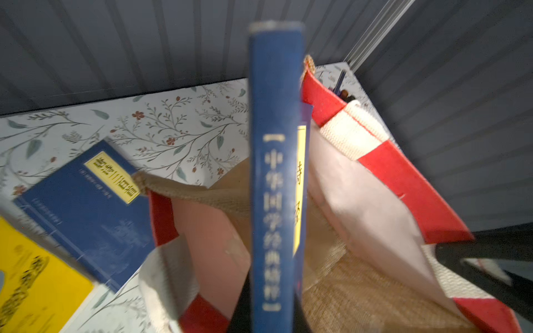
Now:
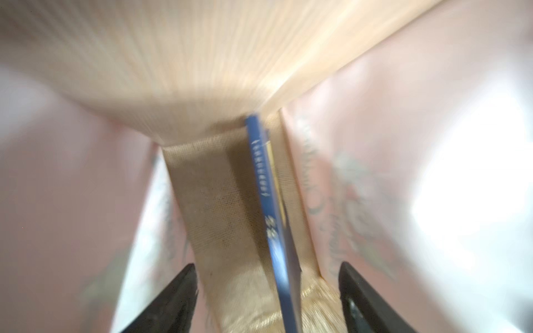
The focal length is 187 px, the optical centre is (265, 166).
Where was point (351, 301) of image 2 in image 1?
on the gripper
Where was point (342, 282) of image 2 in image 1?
on the gripper
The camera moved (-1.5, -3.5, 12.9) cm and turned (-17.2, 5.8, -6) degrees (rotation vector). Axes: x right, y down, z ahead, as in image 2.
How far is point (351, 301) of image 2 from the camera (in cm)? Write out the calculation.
In image 1: it moves with the camera, so can't triangulate
Estimated depth ≈ 8.0 cm
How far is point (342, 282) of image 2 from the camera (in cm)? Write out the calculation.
In image 1: it moves with the camera, so can't triangulate
Estimated depth ≈ 8.9 cm
